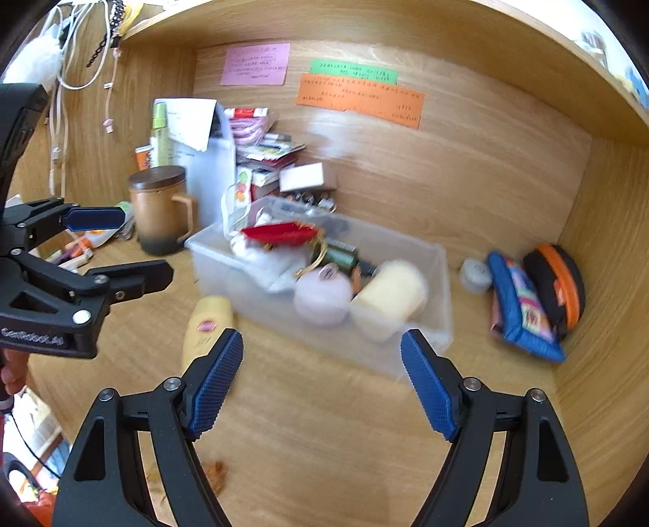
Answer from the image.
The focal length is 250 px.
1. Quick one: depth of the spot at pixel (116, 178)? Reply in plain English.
I'd say 325 mm.
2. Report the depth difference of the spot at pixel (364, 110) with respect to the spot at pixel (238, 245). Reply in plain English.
Around 66 mm, I think.
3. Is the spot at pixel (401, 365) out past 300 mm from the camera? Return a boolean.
false
